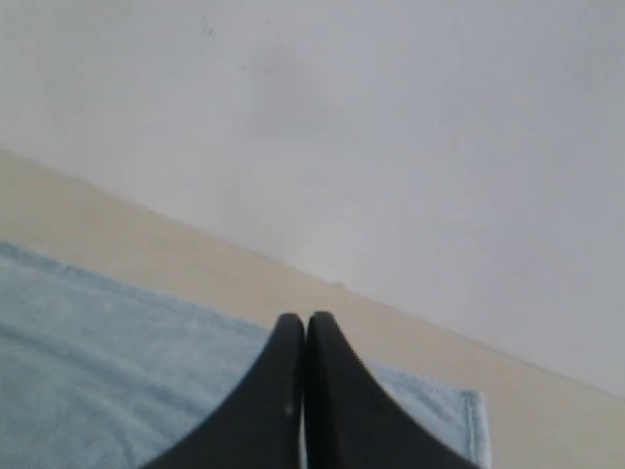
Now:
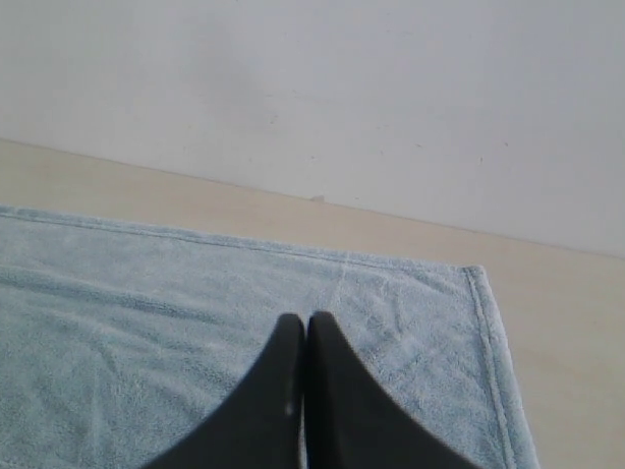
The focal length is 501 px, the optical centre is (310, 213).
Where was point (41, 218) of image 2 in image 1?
[84, 278]
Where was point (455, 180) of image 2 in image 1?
[470, 296]
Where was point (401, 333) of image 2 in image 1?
hidden
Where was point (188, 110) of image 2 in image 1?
[230, 187]
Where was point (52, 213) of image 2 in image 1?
[94, 274]
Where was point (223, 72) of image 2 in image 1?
[267, 161]
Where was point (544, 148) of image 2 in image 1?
[558, 285]
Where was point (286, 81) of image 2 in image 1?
[324, 180]
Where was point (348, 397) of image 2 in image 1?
on the gripper
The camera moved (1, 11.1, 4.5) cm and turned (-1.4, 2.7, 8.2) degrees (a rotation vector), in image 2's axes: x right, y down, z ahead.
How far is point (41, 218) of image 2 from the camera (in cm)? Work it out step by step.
Same point in image 1: (84, 278)
Lens distortion: small
Corrected for the turn = (84, 278) rotated by (1.4, -2.7, -8.2) degrees = (67, 301)
Parallax in y = 301 - 218 = 83 px
Pixels from centre = 301 - 213 = 88 px
Depth = (focal length * move down - pixels from centre * move ahead) / parallax = (501 * 11.1 - 88 * 4.5) / 83 = (5561.1 - 396) / 83 = 5165.1 / 83 = 62.2 cm
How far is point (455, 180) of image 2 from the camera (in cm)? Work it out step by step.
Same point in image 1: (470, 296)
Lens distortion: small
Corrected for the turn = (470, 296) rotated by (1.4, -2.7, -8.2) degrees = (453, 261)
Parallax in y = 261 - 180 = 81 px
Pixels from centre = 261 - 213 = 48 px
Depth = (focal length * move down - pixels from centre * move ahead) / parallax = (501 * 11.1 - 48 * 4.5) / 81 = (5561.1 - 216) / 81 = 5345.1 / 81 = 66.0 cm
